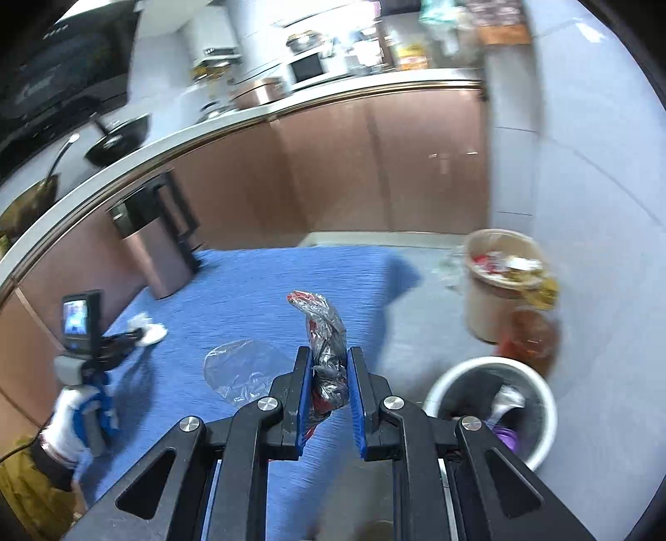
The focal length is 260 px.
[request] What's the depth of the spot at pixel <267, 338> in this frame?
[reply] ~31.5 centimeters
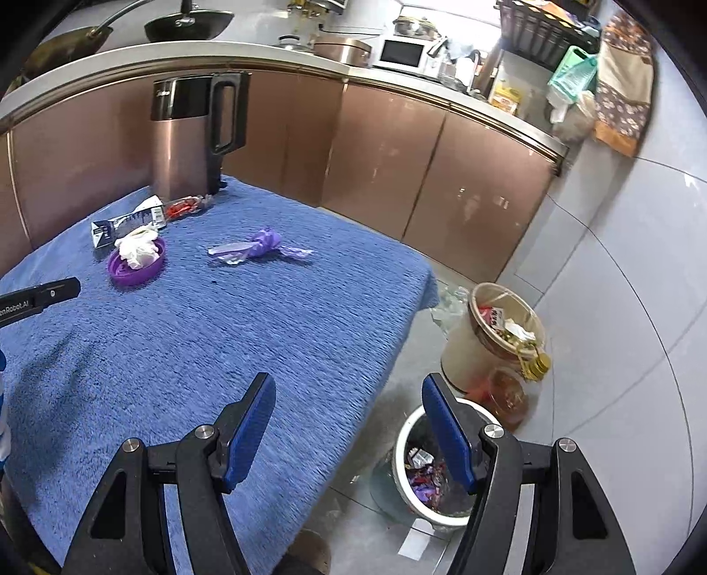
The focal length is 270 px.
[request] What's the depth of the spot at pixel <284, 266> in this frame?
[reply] ~32.5 centimeters
